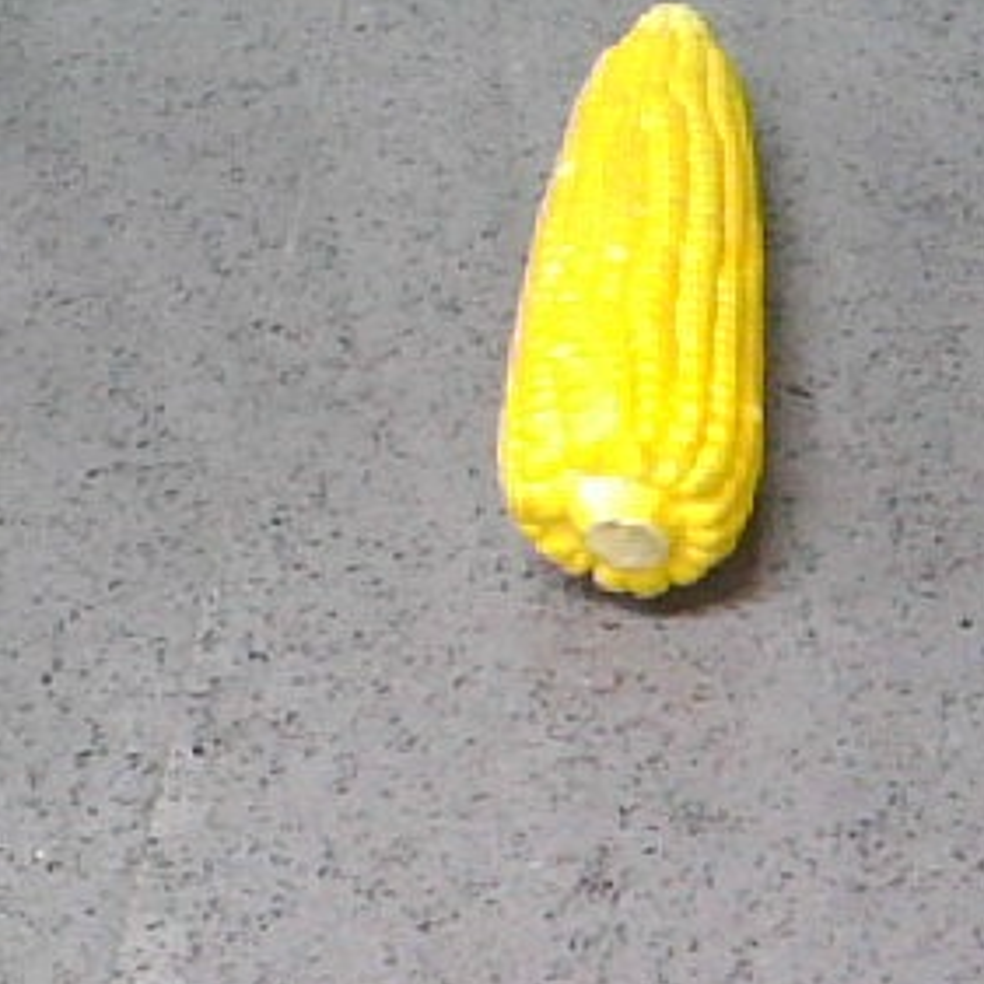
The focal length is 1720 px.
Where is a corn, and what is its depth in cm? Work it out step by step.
Position in the image: (632, 390)
Endpoints: (526, 283), (762, 312)
Size in the image = sqrt((762 - 526)**2 + (312 - 283)**2) = 238 px
Physical size ~ 4.9 cm
Depth = focal length * physical size / size in the image = 1720 * 4.9 / 238 = 35.4 cm
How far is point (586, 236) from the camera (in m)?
0.353
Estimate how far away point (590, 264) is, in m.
0.346
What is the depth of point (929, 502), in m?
0.364
